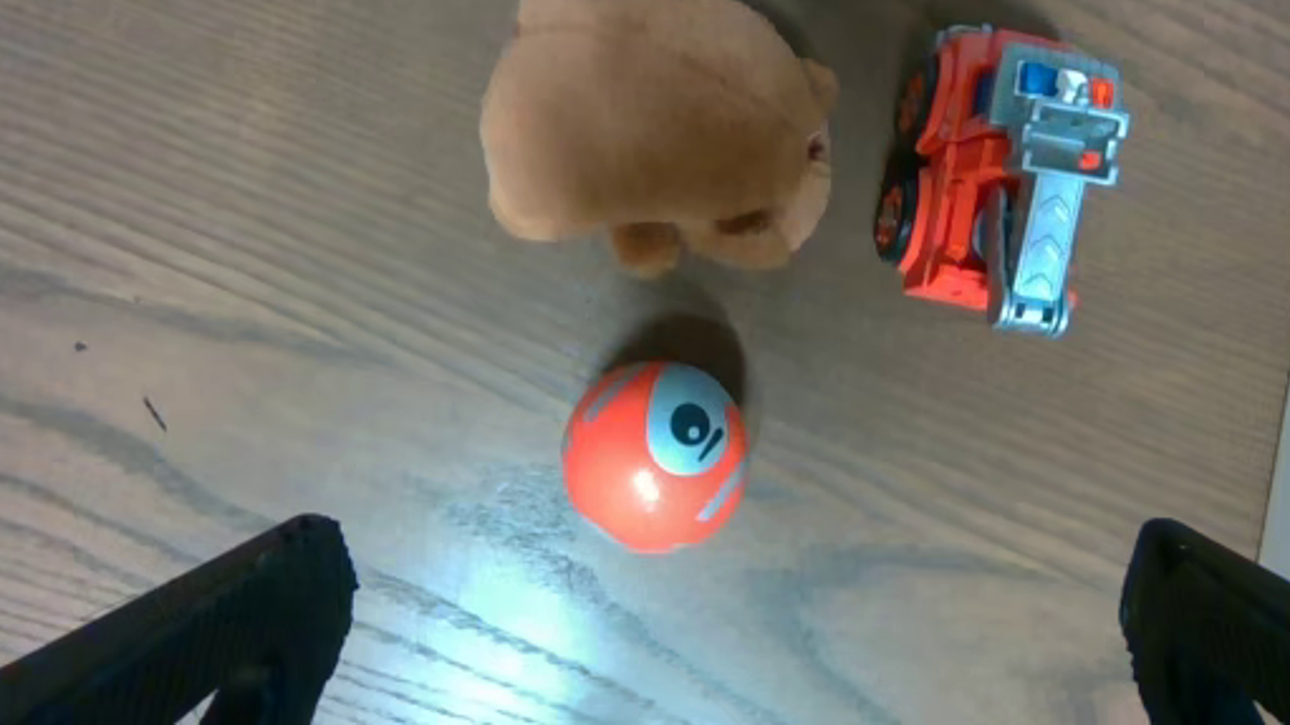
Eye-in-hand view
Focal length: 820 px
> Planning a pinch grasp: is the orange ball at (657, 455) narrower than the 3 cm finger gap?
nope
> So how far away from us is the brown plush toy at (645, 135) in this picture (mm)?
about 215 mm
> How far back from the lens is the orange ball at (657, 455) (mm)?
about 234 mm
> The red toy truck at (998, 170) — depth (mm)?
about 242 mm
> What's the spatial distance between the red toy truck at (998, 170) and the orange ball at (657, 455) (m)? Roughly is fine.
about 0.13 m
